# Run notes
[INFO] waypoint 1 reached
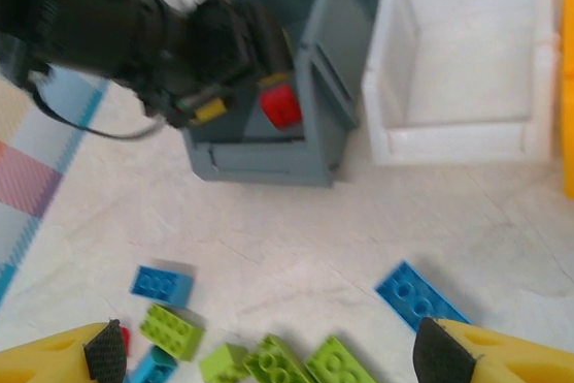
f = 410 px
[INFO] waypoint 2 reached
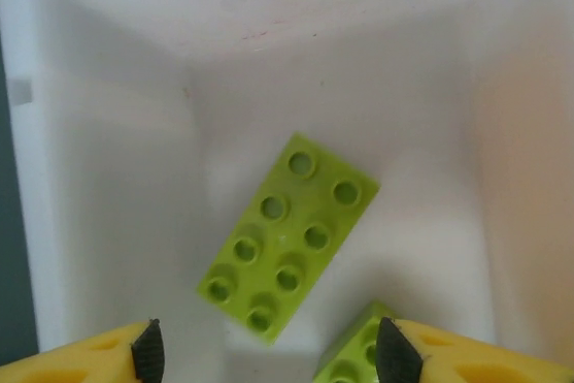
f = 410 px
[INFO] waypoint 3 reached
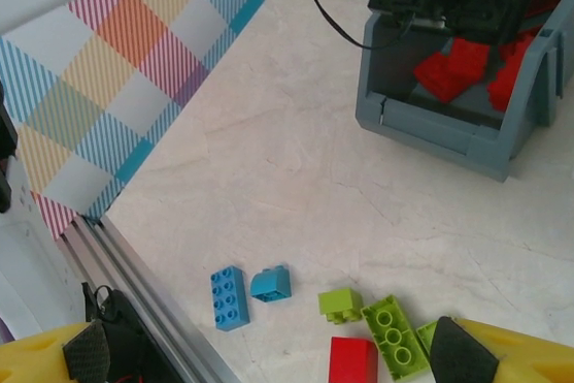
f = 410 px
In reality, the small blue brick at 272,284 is 40 mm wide.
